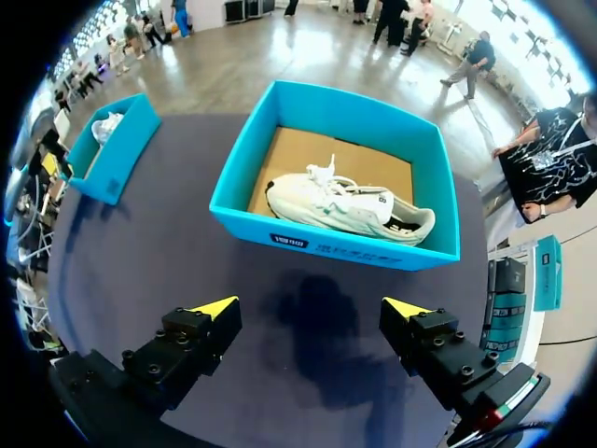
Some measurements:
Input: I want to know how far the surface at <376, 231> is from the camera. (in centimeters)
Output: Roughly 28.9 centimetres.
Input: Camera-wise, the surface at <217, 370> or the surface at <370, 180>, which is closer?
Output: The surface at <217, 370>.
Input: The surface at <285, 207> and the surface at <416, 133>: distance? (in centimeters)
Output: Roughly 33.5 centimetres.
